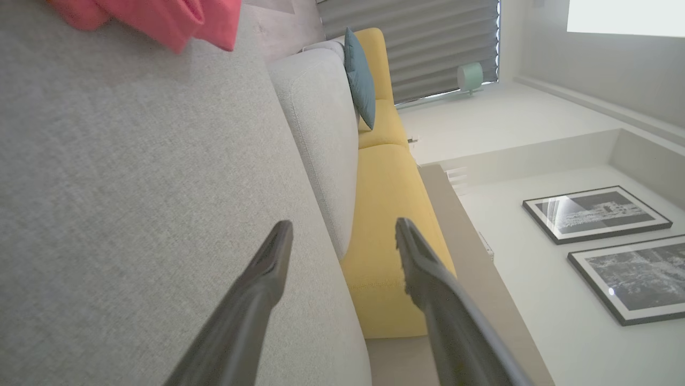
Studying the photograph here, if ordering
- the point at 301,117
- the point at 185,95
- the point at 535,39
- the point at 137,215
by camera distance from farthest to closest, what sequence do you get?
the point at 535,39
the point at 301,117
the point at 185,95
the point at 137,215

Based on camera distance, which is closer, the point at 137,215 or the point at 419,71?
the point at 137,215

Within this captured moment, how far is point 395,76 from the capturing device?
136.69 inches

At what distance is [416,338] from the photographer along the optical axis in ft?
3.056

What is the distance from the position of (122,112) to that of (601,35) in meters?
3.295

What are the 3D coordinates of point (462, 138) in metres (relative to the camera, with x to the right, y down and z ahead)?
(1.025, -0.564, 2.225)

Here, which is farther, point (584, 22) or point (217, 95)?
point (584, 22)

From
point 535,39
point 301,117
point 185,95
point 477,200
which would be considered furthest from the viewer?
point 535,39

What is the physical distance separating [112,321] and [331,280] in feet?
1.172

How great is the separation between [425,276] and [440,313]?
1.2 cm

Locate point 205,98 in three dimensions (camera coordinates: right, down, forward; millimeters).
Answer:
(-112, -87, 212)

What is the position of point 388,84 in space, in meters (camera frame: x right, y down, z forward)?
(0.488, -1.263, 2.737)

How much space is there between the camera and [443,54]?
328.0 centimetres

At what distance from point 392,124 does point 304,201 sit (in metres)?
1.738

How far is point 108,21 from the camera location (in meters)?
0.139

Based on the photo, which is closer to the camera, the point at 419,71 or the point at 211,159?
the point at 211,159

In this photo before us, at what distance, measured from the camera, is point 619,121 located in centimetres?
180.7

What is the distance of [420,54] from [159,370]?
3905 millimetres

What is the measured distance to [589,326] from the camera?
1.024 m

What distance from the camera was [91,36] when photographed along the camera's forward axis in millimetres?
130

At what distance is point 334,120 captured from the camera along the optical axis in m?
0.831

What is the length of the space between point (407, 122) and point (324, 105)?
238.2 centimetres

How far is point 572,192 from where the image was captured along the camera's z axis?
1.697 metres
